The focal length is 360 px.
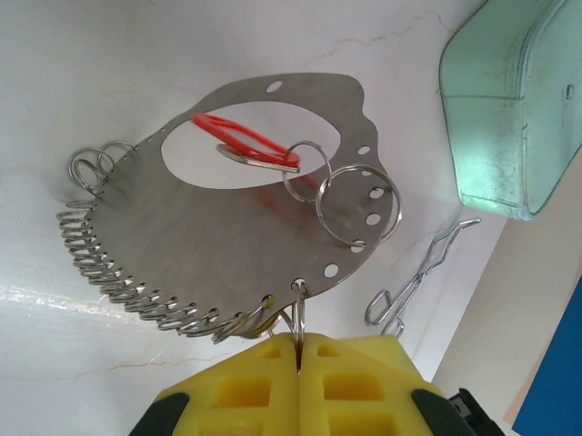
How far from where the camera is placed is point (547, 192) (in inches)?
18.62

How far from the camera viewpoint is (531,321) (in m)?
0.651

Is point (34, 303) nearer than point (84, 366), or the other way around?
point (34, 303)

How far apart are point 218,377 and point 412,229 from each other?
416 millimetres

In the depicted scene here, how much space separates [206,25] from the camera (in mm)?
217

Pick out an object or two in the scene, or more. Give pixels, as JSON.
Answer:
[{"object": "keyring", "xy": [298, 325]}, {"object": "red tag", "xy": [238, 136]}]

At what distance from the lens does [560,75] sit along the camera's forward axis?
1.268ft

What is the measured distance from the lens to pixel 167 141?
0.221 metres

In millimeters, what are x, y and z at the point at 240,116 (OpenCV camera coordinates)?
(-36, -71, 250)

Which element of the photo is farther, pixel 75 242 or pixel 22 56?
pixel 75 242

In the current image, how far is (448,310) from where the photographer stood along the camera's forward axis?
0.604m

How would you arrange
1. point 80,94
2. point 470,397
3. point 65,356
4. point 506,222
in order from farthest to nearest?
point 506,222 > point 65,356 > point 80,94 > point 470,397

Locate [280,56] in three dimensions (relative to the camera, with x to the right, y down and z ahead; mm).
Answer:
(-8, -116, 257)

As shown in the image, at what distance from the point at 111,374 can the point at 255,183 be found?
0.546ft

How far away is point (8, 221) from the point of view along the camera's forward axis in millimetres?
180

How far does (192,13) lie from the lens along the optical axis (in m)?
0.210

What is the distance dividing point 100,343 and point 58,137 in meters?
0.132

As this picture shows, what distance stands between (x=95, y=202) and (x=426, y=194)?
1.229ft
